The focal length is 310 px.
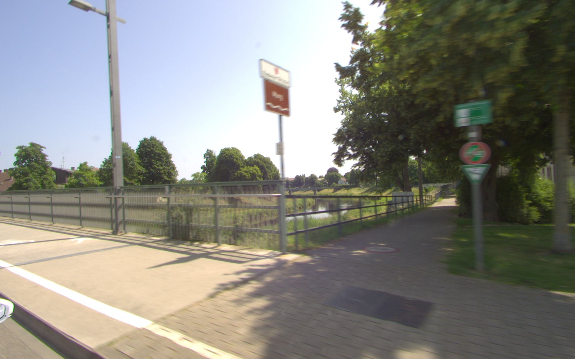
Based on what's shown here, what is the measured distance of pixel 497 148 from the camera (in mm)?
10925

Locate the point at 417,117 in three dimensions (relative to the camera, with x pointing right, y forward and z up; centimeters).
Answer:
(526, 1252, 242)

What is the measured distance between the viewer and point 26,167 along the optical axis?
192 ft

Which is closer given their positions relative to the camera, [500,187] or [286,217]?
[286,217]

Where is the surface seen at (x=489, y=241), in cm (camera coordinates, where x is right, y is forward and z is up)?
(457, 696, -135)

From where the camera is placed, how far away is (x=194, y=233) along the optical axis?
6.76 m

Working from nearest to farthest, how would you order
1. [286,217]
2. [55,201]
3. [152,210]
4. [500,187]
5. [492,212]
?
[286,217]
[152,210]
[55,201]
[492,212]
[500,187]

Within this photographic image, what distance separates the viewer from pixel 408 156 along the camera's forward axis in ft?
41.2

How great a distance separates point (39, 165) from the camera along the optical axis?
6023cm

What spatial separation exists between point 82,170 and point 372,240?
78.3 m

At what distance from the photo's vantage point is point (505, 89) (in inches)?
172

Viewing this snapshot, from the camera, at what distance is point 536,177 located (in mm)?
17634

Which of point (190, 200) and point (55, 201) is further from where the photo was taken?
point (55, 201)

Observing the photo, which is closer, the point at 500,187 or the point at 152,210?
the point at 152,210

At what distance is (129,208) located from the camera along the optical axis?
8.36 m

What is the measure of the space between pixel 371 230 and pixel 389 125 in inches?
266

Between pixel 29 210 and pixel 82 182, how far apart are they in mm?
62984

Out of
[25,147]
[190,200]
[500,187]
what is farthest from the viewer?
[25,147]

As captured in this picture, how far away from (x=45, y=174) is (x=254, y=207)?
7413 cm

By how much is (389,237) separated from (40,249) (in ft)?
26.8

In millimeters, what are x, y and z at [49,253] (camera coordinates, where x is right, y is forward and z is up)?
(-5003, 6407, -1489)

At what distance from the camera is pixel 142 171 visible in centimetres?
7918

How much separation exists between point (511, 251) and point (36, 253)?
31.2ft
